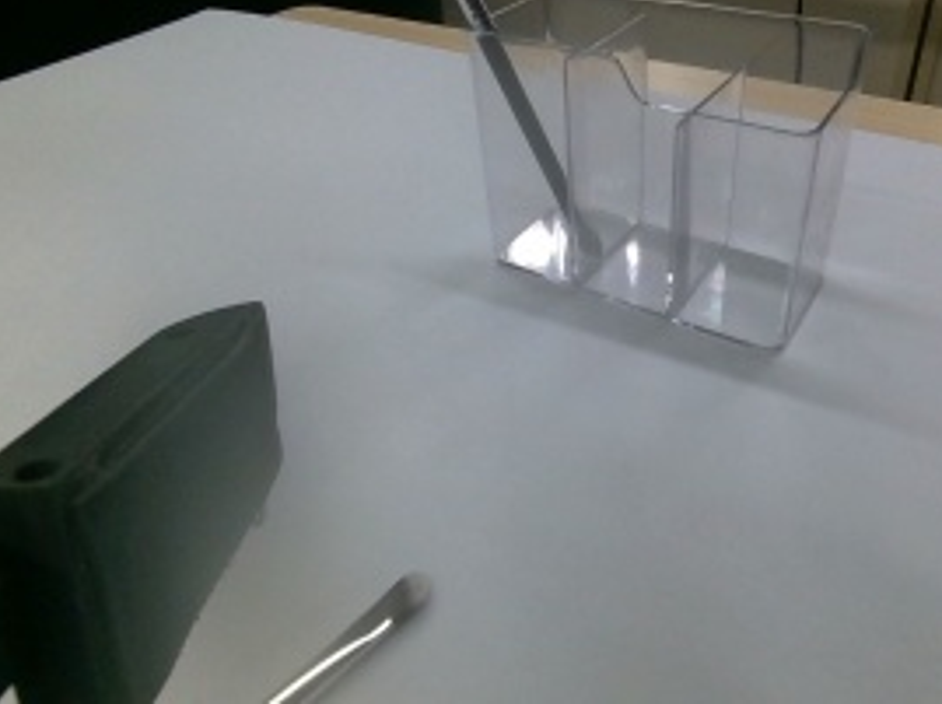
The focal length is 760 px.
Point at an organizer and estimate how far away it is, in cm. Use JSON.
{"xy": [719, 204], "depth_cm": 24.8}
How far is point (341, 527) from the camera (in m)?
0.219
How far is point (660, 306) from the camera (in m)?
0.286
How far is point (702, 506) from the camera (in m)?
0.218
